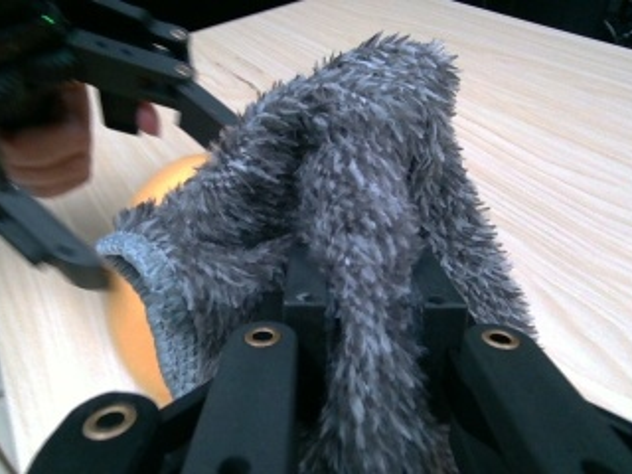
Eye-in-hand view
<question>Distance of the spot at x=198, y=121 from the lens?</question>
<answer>Somewhere near 0.181 metres.</answer>
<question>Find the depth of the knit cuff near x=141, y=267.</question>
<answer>That's 0.098 metres.</answer>
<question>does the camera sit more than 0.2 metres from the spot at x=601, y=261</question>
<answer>yes</answer>
